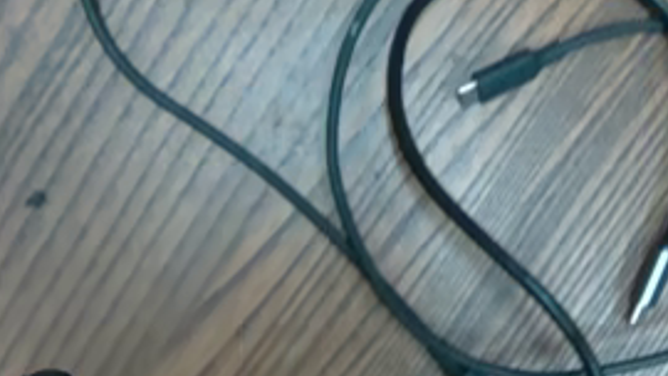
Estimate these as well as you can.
[request] what depth is the spot at pixel (x=58, y=179) at
(in mm)
[reply] 279
[request] What distance is the spot at pixel (x=471, y=58) from the camera at in mm?
[reply] 278
[request] camera to the spot at pixel (x=503, y=352) distance pls
(in mm)
[reply] 276
